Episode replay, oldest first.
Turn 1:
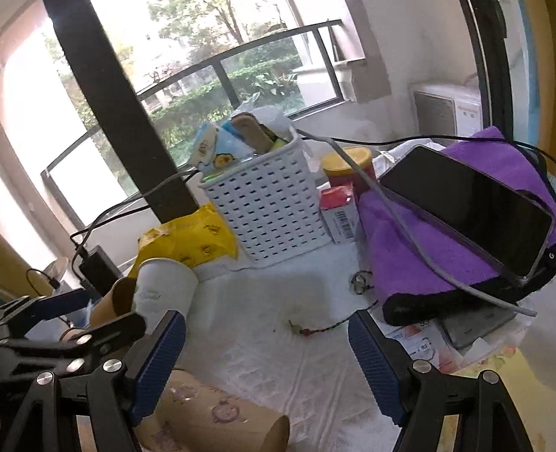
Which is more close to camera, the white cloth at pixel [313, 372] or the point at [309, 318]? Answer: the white cloth at pixel [313, 372]
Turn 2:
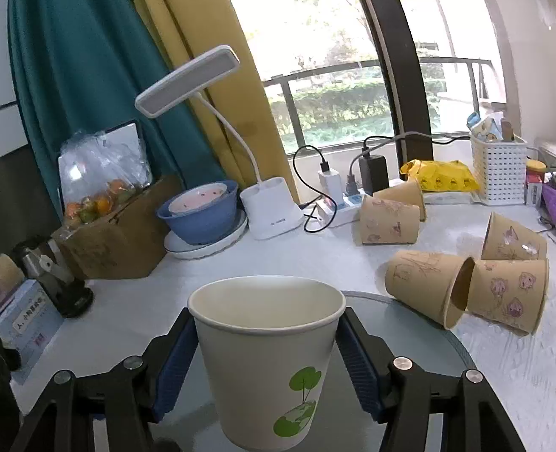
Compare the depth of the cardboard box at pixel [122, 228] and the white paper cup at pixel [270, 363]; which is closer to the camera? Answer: the white paper cup
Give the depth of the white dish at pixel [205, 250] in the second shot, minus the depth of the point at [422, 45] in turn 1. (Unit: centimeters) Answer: -101.9 centimeters
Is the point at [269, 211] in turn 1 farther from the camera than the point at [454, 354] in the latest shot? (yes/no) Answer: yes
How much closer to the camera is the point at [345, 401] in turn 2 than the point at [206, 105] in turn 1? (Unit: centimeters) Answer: 153.4 centimeters
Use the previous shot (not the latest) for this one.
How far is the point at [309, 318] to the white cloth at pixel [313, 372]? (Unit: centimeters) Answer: about 5.2 centimeters
